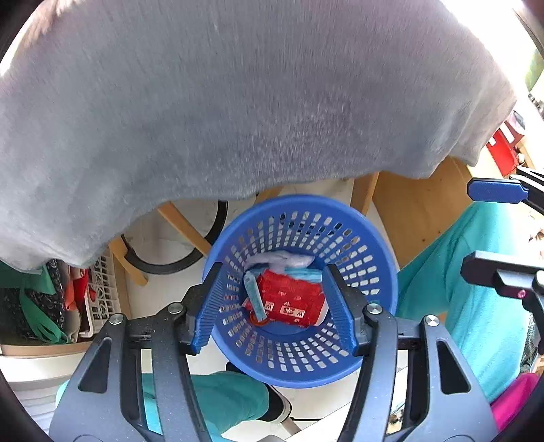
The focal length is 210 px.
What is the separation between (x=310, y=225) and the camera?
300 mm

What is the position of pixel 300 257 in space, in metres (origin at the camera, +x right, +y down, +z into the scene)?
(0.051, 0.079, 0.392)

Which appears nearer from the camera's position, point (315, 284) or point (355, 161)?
point (355, 161)

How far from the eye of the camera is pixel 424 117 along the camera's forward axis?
11.6 centimetres

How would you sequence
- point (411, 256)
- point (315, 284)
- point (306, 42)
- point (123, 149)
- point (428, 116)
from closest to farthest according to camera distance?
point (306, 42), point (123, 149), point (428, 116), point (315, 284), point (411, 256)

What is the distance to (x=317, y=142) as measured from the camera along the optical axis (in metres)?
0.128

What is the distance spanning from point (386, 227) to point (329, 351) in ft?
2.047

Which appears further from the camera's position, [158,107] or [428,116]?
[428,116]

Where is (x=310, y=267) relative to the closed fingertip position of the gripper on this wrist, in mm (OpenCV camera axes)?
(75, 67, 279)

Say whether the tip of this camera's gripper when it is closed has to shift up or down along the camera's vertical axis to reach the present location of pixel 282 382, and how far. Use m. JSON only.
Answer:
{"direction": "down", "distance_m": 0.156}

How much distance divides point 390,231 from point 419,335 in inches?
31.08

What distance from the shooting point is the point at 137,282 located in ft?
1.642

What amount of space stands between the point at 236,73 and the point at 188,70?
20mm

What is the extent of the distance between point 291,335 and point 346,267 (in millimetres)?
188

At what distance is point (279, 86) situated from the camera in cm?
8.3

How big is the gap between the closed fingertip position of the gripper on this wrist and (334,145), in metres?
0.094

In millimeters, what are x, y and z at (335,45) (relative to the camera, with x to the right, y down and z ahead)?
(26, -72, 64)

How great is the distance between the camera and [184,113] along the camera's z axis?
80mm

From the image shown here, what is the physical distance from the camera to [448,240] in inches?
9.90

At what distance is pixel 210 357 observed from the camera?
19.12 inches

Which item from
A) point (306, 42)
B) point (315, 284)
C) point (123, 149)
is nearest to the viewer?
point (306, 42)

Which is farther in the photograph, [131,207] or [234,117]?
[131,207]

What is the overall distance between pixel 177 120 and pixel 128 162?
0.039 meters

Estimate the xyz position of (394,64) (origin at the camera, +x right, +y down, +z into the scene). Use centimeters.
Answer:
(6.3, -8.0, 7.4)

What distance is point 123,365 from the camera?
0.142ft

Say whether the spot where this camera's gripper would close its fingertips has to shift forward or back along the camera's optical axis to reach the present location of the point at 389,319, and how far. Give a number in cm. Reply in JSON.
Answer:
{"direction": "back", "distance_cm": 7.2}

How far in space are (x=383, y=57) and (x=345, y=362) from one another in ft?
1.017
